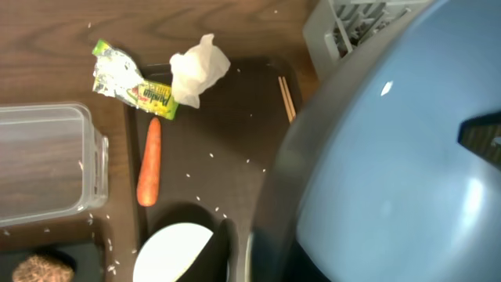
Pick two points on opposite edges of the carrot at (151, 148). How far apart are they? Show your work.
Physical size ≈ 13.7 cm
Opposite edges: (146, 206), (155, 117)
Size in the image = √((155 − 146)² + (206 − 117)²) = 89 px
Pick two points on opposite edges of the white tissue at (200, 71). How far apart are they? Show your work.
Physical size ≈ 10.9 cm
Opposite edges: (171, 90), (225, 56)
Size in the image = √((225 − 171)² + (90 − 56)²) = 64 px
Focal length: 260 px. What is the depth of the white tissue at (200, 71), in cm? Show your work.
Distance from the camera = focal length × physical size / size in the image = 260 × 10.9 / 64 = 44.3 cm
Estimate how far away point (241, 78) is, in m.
0.464
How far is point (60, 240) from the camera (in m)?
0.349
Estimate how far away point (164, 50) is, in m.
0.454
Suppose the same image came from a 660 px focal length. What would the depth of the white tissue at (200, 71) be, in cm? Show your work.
Distance from the camera = focal length × physical size / size in the image = 660 × 10.9 / 64 = 112.4 cm
